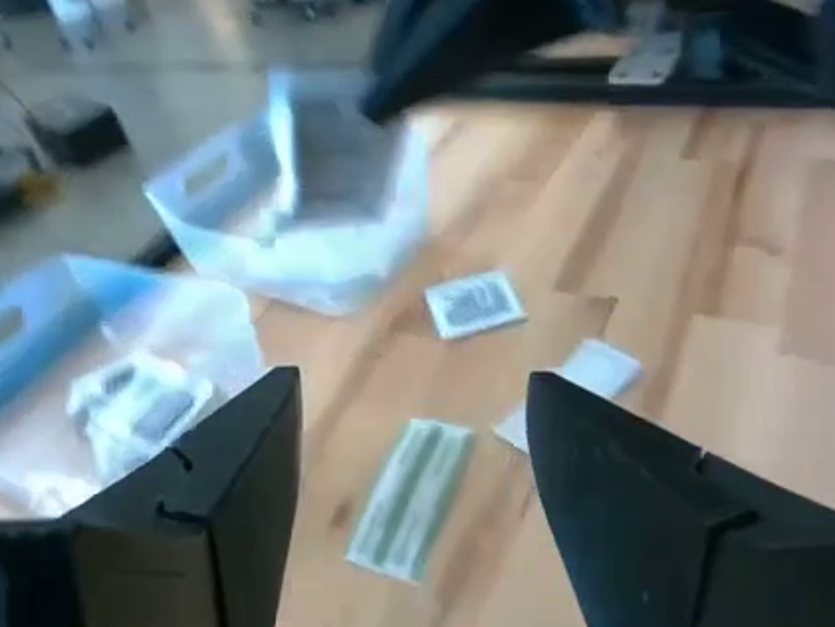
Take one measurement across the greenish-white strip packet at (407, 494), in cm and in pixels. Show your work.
Actual size: about 4.0 cm
Endpoints: (375, 482), (447, 510)
Apparent size = sqrt((447 - 375)^2 + (510 - 482)^2) = 77 px
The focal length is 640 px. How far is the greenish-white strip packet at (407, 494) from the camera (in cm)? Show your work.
Distance from the camera = focal length * actual size / apparent size = 640 * 4.0 / 77 = 33.2 cm
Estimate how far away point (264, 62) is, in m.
3.69
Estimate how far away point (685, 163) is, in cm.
50.2
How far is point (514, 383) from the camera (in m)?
0.37
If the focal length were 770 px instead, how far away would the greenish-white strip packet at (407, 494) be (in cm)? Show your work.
Distance from the camera = focal length * actual size / apparent size = 770 * 4.0 / 77 = 40.0 cm
